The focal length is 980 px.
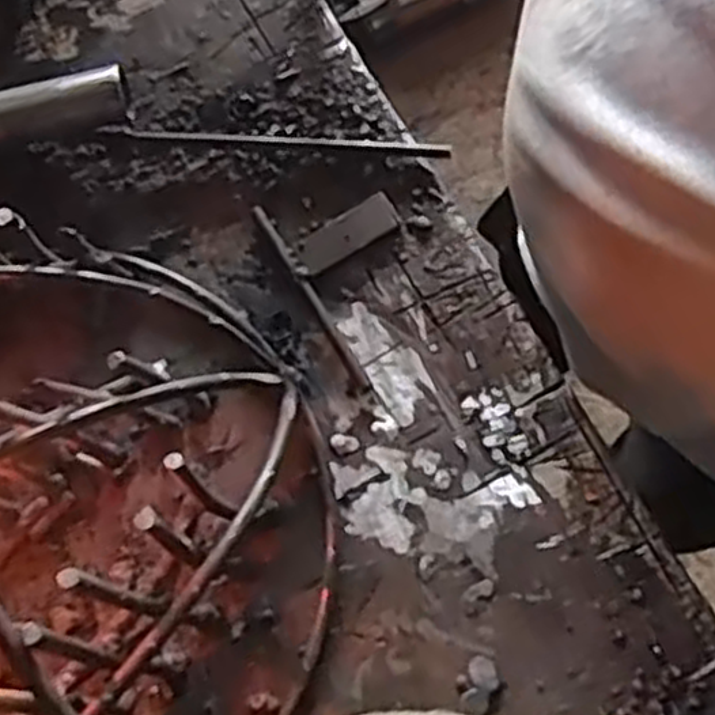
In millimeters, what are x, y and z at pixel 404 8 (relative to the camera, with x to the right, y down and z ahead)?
(68, -499, 1361)

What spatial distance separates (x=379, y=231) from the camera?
1.243ft

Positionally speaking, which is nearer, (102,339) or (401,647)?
(401,647)

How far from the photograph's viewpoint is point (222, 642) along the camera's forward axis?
1.138ft

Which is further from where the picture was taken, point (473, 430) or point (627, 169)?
point (473, 430)

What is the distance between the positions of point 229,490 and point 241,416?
2.7 cm

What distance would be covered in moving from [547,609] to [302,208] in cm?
17.2

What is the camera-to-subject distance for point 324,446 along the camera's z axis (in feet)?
1.19

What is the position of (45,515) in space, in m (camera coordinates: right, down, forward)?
(-0.112, 0.056, 0.361)

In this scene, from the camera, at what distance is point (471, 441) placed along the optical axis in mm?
357

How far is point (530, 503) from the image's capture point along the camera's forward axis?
34.9 centimetres

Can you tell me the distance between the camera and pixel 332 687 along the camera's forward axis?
1.108 ft

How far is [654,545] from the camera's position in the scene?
34.1 centimetres

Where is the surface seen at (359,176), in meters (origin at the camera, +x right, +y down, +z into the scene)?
(0.001, -0.072, 0.387)

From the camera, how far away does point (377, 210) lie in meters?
0.38

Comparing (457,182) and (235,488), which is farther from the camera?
(457,182)

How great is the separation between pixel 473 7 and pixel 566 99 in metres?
1.15

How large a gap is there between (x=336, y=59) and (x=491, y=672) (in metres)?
0.24

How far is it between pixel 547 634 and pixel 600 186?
0.15 metres

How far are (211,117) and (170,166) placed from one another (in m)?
0.03

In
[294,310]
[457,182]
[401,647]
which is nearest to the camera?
[401,647]

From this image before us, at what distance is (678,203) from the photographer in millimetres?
281

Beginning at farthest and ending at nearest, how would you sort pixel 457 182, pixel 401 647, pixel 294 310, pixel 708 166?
pixel 457 182 → pixel 294 310 → pixel 401 647 → pixel 708 166
